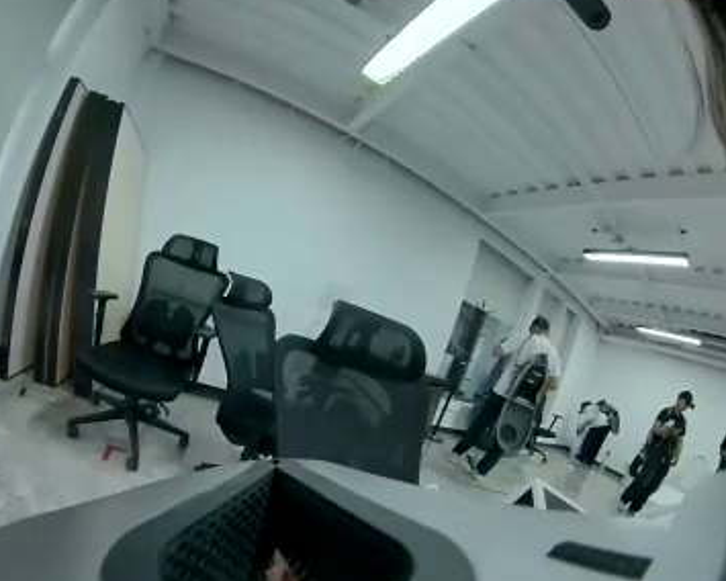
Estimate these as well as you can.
point 244,287-to-point 469,93 depth gap: 0.73m
deeper of point 422,244 and point 473,119: point 422,244
distance camera to point 557,207: 3.10m
distance from camera to point 72,416: 1.11m
sensor-to-point 336,95 distance: 2.79m
